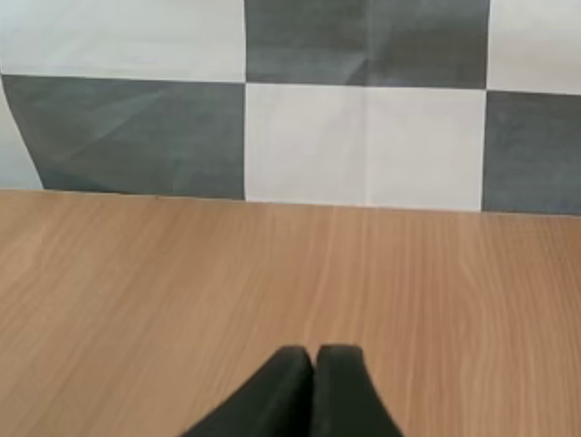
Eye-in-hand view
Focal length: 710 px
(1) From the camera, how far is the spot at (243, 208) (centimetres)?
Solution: Somewhere near 47.2 cm.
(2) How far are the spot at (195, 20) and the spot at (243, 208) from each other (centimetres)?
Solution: Best guess: 12.4 cm.
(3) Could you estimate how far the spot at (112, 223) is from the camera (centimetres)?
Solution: 46.5 cm from the camera.
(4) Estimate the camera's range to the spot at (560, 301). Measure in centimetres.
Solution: Estimated at 36.6 cm.
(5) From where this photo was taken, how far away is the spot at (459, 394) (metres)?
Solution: Depth: 0.315 m.
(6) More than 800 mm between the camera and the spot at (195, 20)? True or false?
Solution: false
